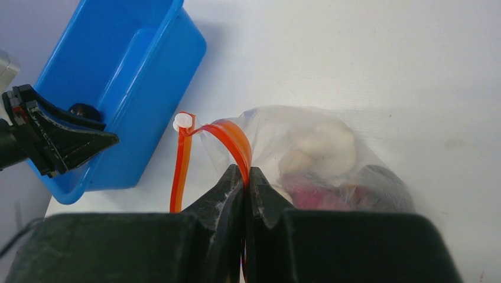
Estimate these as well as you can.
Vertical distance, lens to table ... 35.6 centimetres.
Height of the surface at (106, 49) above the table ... 5.9 centimetres.
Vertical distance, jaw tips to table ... 22.4 centimetres.
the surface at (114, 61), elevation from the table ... 3.3 centimetres.
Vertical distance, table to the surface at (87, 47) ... 9.2 centimetres.
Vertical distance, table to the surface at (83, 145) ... 15.7 centimetres.
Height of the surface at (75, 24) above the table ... 12.9 centimetres.
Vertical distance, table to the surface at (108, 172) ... 7.6 centimetres.
